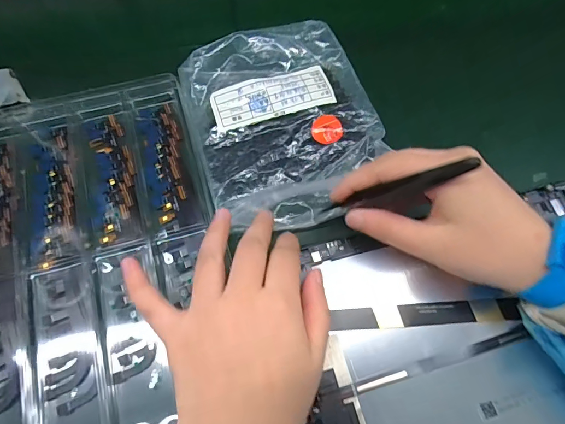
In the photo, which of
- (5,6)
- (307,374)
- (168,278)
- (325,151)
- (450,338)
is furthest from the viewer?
(5,6)

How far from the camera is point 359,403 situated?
21.4 centimetres

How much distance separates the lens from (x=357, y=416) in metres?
0.211

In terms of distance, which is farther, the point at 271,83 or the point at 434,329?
the point at 271,83

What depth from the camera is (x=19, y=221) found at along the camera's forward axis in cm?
27.2

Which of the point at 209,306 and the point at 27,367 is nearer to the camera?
the point at 209,306

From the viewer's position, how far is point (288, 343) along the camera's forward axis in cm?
18.9

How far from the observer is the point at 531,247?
0.189m

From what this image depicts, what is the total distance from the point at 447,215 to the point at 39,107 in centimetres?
32.4

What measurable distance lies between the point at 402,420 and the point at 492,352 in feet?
0.220

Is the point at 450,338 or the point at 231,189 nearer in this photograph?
the point at 450,338

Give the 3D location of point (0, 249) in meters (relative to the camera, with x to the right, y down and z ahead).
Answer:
(-0.196, 0.026, 0.263)

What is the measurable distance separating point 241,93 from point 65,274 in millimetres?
185

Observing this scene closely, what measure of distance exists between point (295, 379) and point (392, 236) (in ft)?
0.304

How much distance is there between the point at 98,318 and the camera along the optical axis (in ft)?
0.795

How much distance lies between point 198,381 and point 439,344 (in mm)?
142

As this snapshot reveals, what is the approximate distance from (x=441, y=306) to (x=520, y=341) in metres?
0.046

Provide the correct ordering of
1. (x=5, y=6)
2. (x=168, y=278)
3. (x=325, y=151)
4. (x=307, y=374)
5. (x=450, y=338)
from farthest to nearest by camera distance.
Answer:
(x=5, y=6)
(x=325, y=151)
(x=168, y=278)
(x=450, y=338)
(x=307, y=374)

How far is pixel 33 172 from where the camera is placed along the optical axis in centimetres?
28.7

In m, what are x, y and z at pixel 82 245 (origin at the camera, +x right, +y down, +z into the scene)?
(-0.139, 0.023, 0.264)

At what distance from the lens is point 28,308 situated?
0.245m

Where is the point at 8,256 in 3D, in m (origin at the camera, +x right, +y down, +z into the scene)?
(-0.190, 0.031, 0.262)

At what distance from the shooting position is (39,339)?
9.38 inches
